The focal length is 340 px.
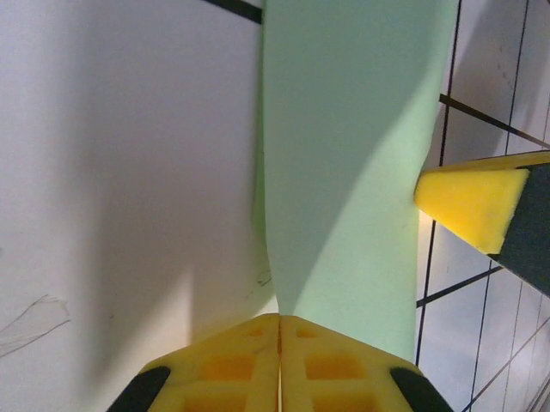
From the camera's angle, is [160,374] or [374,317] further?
[374,317]

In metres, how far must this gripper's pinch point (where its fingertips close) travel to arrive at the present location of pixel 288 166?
0.05

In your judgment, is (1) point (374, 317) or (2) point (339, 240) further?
(1) point (374, 317)

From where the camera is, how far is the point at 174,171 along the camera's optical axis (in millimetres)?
77

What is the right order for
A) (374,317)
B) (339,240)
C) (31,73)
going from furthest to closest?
(374,317) > (339,240) > (31,73)

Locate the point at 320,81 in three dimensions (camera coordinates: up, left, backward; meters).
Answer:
(0.039, -0.014, -0.103)

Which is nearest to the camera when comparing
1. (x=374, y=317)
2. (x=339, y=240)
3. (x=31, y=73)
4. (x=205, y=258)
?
(x=31, y=73)

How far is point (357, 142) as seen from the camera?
0.386 ft

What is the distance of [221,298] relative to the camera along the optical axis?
0.294ft

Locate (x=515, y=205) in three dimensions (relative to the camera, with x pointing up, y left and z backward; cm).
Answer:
(0.1, -8.7, -12.0)

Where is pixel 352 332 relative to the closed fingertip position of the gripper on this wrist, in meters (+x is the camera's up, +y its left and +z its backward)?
(-0.014, -0.029, -0.036)

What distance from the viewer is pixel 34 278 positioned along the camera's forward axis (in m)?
0.06

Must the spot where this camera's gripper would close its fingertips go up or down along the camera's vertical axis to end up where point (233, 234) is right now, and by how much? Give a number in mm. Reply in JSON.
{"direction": "up", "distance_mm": 27}

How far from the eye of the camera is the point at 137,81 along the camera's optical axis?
0.07 metres

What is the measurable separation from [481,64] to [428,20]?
0.213ft

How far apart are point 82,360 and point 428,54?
6.35 inches

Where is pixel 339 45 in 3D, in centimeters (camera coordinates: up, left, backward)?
(5.1, -2.1, -10.7)

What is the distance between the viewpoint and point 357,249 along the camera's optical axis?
125 mm

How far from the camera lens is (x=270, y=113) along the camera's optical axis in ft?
0.30

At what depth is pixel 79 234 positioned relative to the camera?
0.215 feet

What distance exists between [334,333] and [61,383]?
5.8cm

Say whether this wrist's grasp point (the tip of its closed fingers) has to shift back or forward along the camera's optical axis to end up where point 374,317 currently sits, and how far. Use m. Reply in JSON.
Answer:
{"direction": "forward", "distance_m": 0.045}

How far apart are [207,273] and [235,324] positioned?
0.02 m

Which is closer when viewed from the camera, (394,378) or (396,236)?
(394,378)

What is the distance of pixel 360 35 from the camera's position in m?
0.11

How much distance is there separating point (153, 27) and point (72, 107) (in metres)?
0.02

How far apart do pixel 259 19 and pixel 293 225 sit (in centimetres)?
5.7
